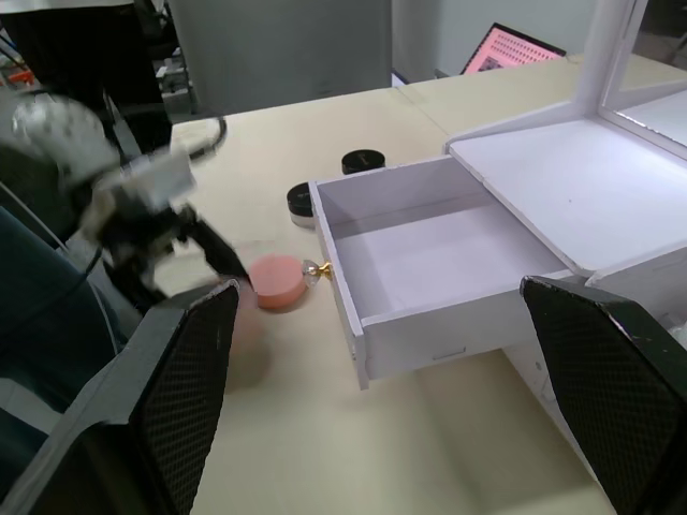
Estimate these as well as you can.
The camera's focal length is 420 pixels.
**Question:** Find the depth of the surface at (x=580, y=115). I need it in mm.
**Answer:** About 332 mm from the camera.

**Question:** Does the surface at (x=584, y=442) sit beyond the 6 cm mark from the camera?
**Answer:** Yes.

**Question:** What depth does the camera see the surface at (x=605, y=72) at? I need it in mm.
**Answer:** Maybe 312 mm.

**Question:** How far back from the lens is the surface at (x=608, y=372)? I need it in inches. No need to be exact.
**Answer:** The depth is 3 in.

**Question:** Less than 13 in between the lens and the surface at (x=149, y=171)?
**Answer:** Yes.

